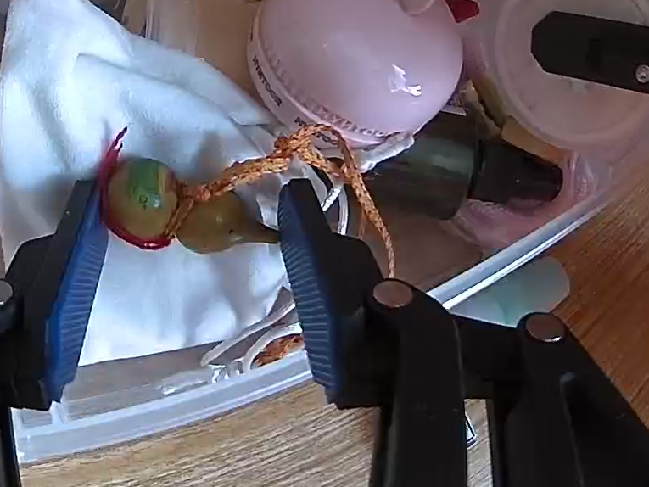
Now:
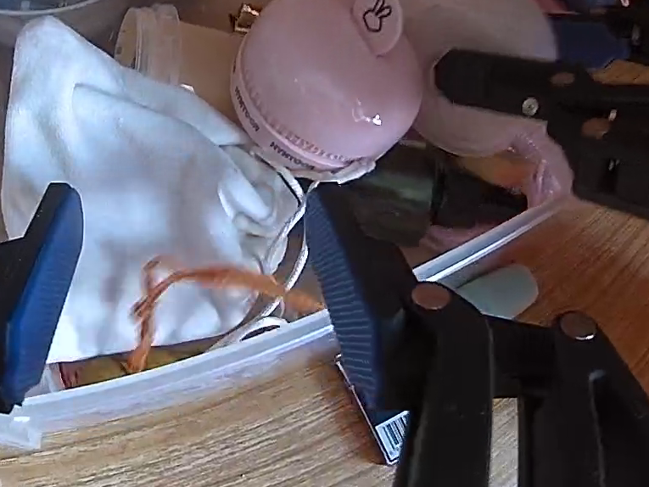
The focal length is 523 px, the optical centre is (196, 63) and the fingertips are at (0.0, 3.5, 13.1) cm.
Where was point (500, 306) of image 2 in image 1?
[522, 305]
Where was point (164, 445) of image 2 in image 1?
[173, 456]
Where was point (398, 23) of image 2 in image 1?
out of view
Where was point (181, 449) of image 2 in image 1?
[191, 461]
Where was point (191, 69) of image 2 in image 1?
[207, 38]
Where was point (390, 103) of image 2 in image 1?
[429, 71]
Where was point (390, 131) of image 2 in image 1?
[430, 103]
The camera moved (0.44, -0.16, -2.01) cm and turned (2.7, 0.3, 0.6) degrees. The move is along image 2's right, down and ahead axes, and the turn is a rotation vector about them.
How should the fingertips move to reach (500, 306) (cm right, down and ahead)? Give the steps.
Same point in image 1: (522, 305)
Lens distortion: too large to triangulate
Depth by eye ≈ 17.2 cm
Right of the camera ≈ 12.6 cm
Down from the camera ≈ 10.1 cm
Offset = (right, down, depth) - fingertips = (12.6, 10.1, 17.2) - (0.0, 3.5, 13.1) = (12.6, 6.6, 4.1) cm
Is that point where the fingertips would close? no
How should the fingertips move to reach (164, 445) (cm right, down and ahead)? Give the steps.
Same point in image 1: (173, 456)
Lens distortion: too large to triangulate
Depth by eye ≈ 14.1 cm
Right of the camera ≈ -1.1 cm
Down from the camera ≈ 12.8 cm
Offset = (right, down, depth) - fingertips = (-1.1, 12.8, 14.1) - (0.0, 3.5, 13.1) = (-1.1, 9.3, 1.0) cm
Is that point where the fingertips would close? no
